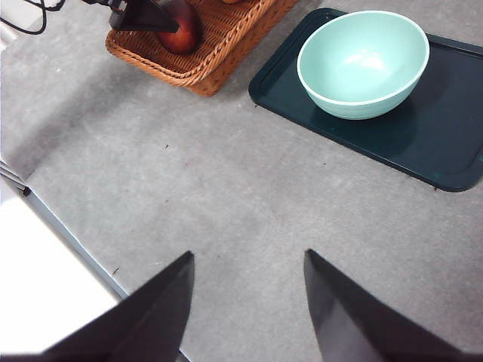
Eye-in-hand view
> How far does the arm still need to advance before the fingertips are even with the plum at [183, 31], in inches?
around 15.0 in
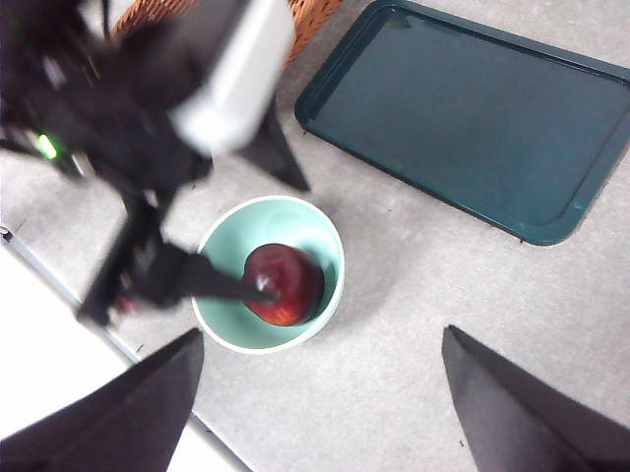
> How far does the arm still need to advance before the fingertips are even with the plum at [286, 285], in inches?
around 6.9 in
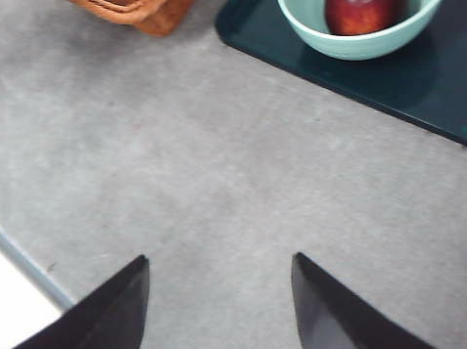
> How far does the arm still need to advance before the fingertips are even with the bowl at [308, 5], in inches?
around 11.2 in
